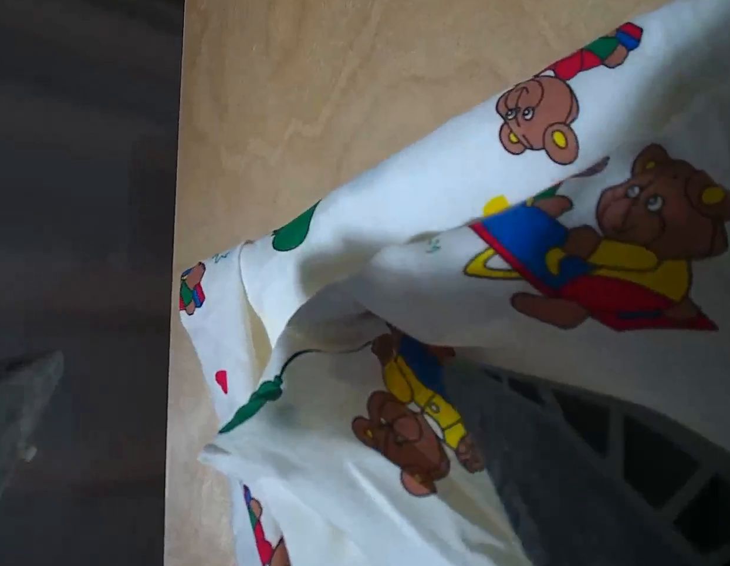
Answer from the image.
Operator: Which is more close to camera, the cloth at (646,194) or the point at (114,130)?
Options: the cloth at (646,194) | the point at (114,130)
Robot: the cloth at (646,194)
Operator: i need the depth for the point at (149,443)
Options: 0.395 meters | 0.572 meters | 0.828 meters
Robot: 0.828 meters
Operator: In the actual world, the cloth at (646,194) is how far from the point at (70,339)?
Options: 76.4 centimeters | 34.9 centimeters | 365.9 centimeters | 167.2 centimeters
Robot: 76.4 centimeters
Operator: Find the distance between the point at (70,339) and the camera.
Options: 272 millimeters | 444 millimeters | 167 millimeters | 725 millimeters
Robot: 725 millimeters
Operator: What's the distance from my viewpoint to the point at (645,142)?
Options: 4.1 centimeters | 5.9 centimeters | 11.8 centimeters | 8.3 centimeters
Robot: 11.8 centimeters
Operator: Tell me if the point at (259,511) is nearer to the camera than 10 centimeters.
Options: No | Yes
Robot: No
